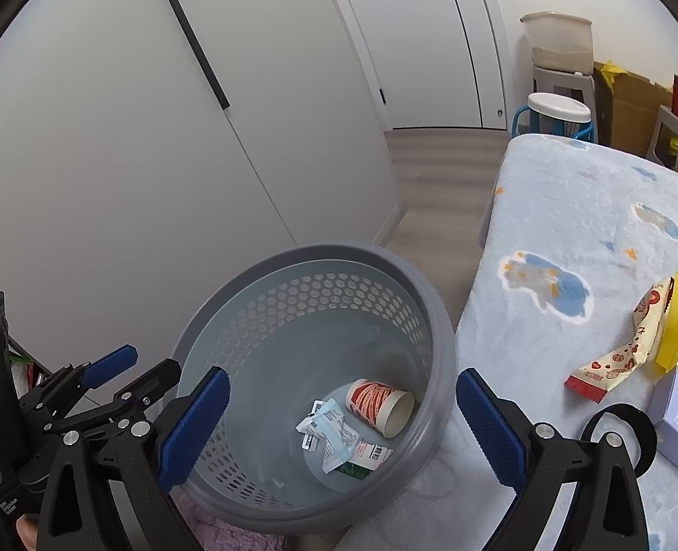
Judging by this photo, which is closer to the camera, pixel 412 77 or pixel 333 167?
pixel 333 167

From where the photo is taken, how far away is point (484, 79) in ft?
3.862

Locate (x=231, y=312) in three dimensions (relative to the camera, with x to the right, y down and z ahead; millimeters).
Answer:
(-123, 41, 307)

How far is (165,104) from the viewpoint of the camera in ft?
1.077

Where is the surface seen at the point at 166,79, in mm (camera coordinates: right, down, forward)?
(-276, -319, 311)

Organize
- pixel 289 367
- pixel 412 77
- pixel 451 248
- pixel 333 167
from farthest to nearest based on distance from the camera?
1. pixel 412 77
2. pixel 451 248
3. pixel 333 167
4. pixel 289 367

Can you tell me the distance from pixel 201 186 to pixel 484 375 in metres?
0.475

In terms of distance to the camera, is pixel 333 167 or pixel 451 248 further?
pixel 451 248

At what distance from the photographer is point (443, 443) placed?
0.141 metres

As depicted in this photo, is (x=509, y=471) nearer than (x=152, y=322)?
Yes

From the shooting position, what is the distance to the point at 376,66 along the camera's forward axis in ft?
4.763

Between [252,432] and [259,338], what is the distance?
0.407 feet

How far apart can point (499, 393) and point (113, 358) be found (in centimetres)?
28.6

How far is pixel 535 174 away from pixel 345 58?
25.27 inches

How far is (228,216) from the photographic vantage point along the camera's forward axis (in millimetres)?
485

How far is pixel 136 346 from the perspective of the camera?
0.366m

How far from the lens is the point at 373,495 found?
0.383 ft

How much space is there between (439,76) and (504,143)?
1.836ft

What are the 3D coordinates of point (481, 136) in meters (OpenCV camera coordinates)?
(0.837, -0.838, 1.387)

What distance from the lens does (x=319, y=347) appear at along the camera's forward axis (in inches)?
15.03

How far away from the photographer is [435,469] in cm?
13.1

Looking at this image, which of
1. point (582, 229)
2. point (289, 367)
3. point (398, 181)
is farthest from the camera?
point (398, 181)

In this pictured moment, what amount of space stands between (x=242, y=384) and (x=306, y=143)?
527mm
